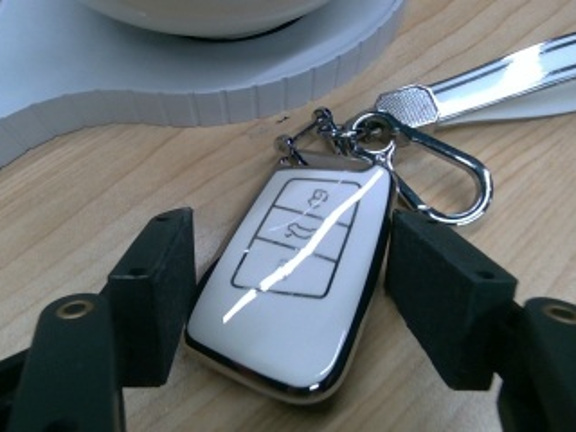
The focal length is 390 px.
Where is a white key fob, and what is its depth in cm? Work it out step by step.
Position in the image: (288, 283)
Edge pixels: (254, 388), (326, 169)
Size in the image = √((326 - 254)² + (388 - 169)²) = 231 px
True size ≈ 5.9 cm
Distance from the camera = focal length · true size / size in the image = 390 · 5.9 / 231 = 10.0 cm
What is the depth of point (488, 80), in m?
0.12
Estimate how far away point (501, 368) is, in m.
0.07
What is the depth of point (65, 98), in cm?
12.6
